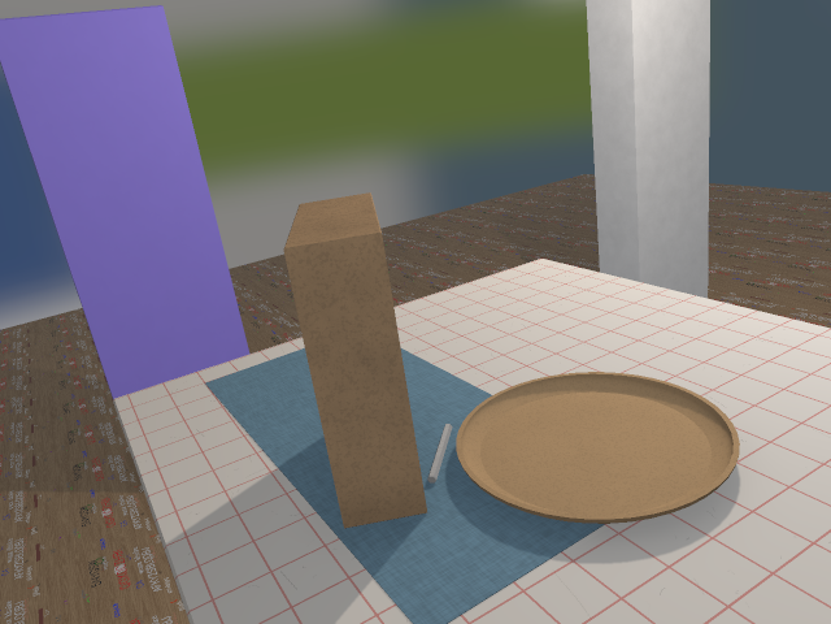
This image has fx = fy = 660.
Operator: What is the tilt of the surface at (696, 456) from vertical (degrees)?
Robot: 90
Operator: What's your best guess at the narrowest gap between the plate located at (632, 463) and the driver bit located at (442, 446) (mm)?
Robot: 14
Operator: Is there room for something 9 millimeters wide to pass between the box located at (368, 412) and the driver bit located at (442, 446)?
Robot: no
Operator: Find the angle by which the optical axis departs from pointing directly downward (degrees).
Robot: 70
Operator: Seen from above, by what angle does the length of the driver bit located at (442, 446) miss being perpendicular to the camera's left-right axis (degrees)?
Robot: 15
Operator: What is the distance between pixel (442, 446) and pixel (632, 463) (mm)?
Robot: 147
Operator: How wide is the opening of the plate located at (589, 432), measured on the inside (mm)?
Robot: 199
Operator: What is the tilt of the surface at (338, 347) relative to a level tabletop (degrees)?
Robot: 90
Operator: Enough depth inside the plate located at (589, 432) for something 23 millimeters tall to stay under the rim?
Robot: no
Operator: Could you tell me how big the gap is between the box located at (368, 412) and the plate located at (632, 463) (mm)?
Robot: 30
